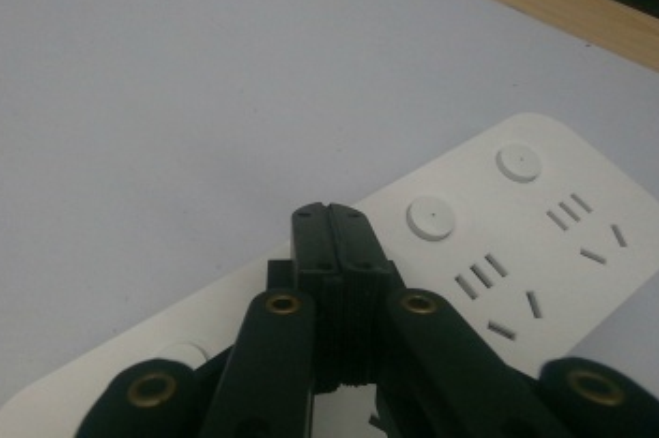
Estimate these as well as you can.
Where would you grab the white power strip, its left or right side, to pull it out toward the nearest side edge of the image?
right
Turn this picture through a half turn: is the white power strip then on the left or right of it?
left
